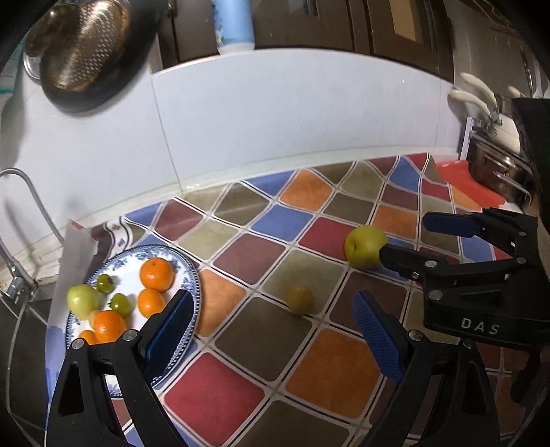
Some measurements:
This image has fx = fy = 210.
**Question:** Is the spot at column 258, row 294 less than 0.1 metres away from where the picture was taken?
**Answer:** Nope.

**Question:** what is distance of the spot at column 328, row 97 to the camera
Use a full sentence.
**Answer:** The distance from the camera to the spot at column 328, row 97 is 0.289 metres.

**Question:** Taking depth into account, what's the distance between the spot at column 263, row 81 and the spot at column 328, row 97? Use a full sentence.
**Answer:** The distance from the spot at column 263, row 81 to the spot at column 328, row 97 is 0.112 metres.

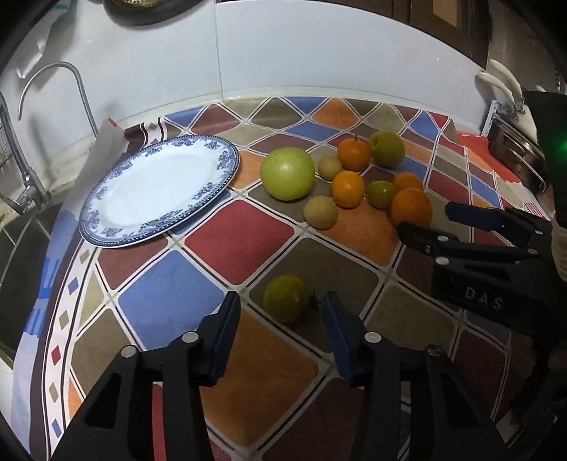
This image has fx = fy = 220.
**Question:** Is the spot at column 301, row 360 less than 0.053 metres away from where the picture was taken?
**Answer:** Nope.

**Question:** what is distance of the spot at column 313, row 350 to the camera
Use a full sentence.
**Answer:** The distance from the camera to the spot at column 313, row 350 is 0.118 metres.

**Question:** Taking depth into account, what's the distance between the spot at column 273, row 246 and the spot at column 129, row 142? Use a full sentence.
**Answer:** The distance from the spot at column 273, row 246 to the spot at column 129, row 142 is 0.381 metres.

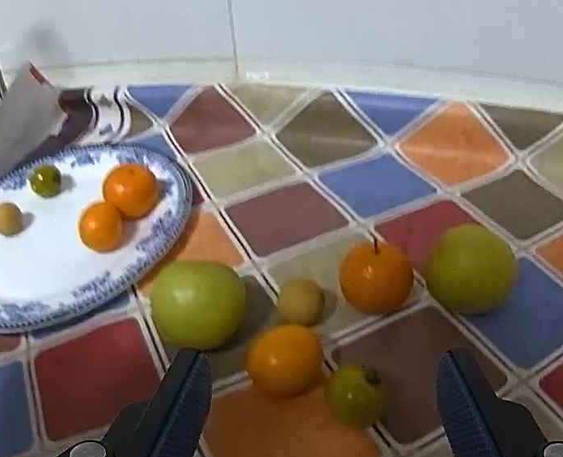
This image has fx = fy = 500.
**Question:** Is the spot at column 331, row 81 less than 0.67 metres away from where the picture was taken?
**Answer:** Yep.

**Question:** what is distance of the spot at column 292, row 182 to the camera
Use a full sentence.
**Answer:** The distance from the camera to the spot at column 292, row 182 is 0.387 metres.

**Question:** Taking depth into account, what's the distance between the spot at column 2, row 204 and the spot at column 306, row 353? Use a full sentence.
**Answer:** The distance from the spot at column 2, row 204 to the spot at column 306, row 353 is 0.278 metres.

